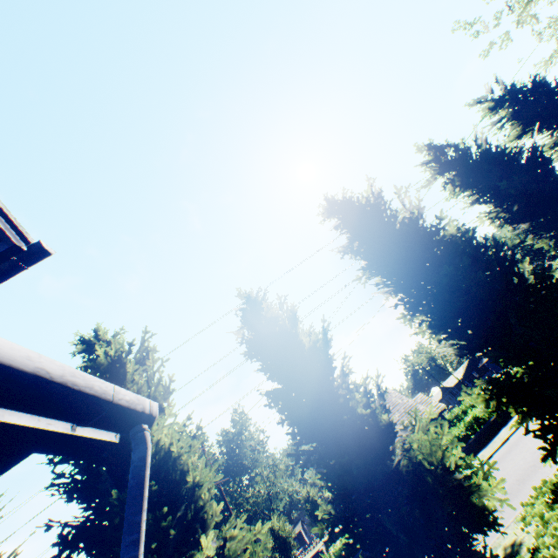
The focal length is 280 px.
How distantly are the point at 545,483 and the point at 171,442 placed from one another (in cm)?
910

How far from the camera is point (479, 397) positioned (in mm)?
7234

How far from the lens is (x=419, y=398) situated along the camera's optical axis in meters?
27.1

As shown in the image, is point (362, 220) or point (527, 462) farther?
point (527, 462)

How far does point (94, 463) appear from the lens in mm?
8078

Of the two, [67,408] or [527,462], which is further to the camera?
[527,462]

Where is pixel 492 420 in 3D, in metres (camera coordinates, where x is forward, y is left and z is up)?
(20.73, -15.84, -10.53)

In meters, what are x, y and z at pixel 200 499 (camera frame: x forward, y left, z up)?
(7.00, 1.98, -5.52)

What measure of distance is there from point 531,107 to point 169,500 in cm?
2088

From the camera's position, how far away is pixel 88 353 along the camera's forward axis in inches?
412

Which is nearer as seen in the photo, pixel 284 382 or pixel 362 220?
pixel 284 382

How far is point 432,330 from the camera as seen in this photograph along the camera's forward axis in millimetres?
9312

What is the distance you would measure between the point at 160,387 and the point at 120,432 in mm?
8158

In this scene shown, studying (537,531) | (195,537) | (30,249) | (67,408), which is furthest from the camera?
(195,537)

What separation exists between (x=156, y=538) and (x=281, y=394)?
409 cm

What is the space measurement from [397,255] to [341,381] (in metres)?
4.78

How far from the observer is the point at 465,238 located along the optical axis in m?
8.35

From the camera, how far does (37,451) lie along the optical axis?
1485 mm

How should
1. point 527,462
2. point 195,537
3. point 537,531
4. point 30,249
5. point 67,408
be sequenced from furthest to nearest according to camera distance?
1. point 527,462
2. point 195,537
3. point 537,531
4. point 30,249
5. point 67,408

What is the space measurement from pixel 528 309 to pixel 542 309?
1.47 ft

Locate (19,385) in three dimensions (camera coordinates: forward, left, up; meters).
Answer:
(1.19, 1.10, -0.45)

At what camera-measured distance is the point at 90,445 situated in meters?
1.72

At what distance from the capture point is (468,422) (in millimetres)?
21453
